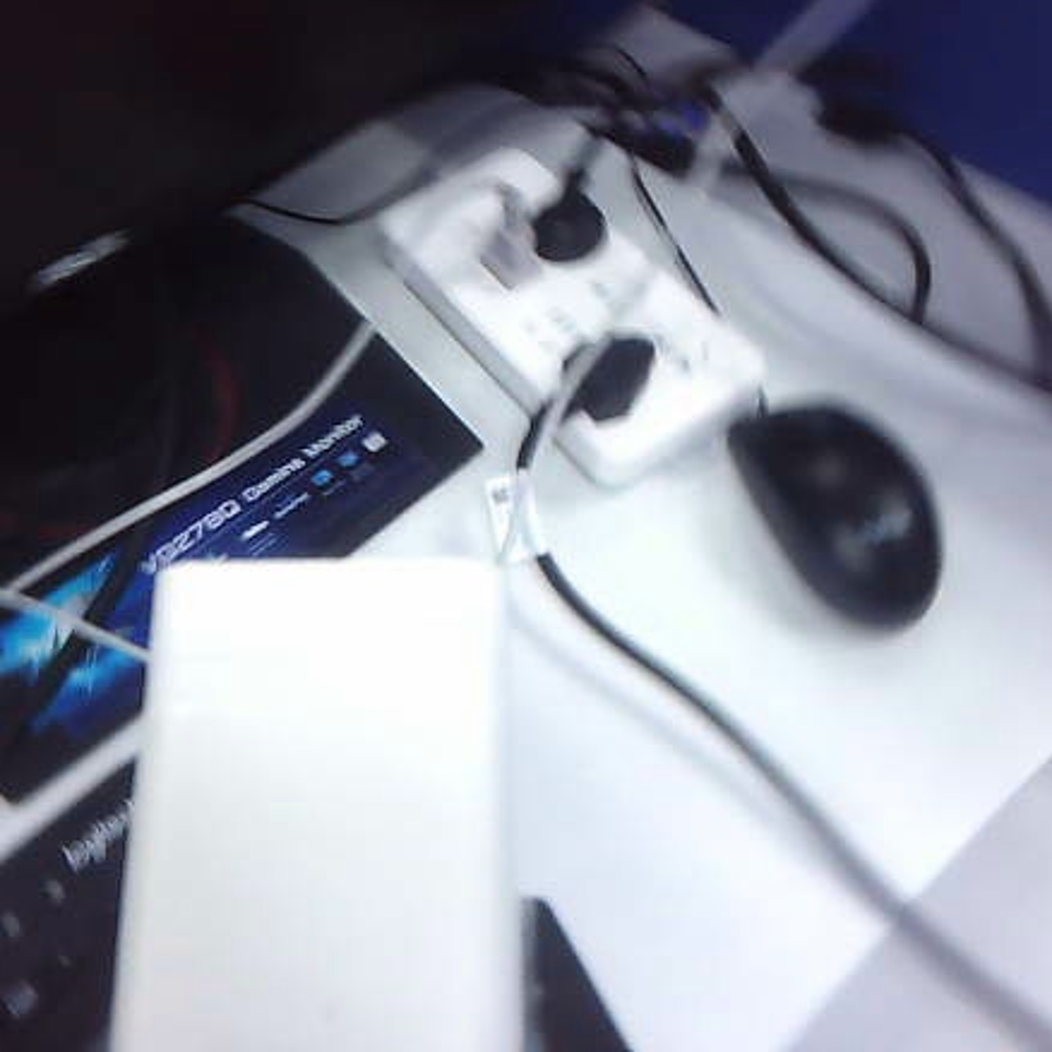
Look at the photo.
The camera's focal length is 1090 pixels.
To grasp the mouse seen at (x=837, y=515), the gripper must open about 6.2 cm.
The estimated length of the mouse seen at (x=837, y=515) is 9.8 cm.
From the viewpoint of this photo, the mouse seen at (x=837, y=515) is 42.3 cm away.
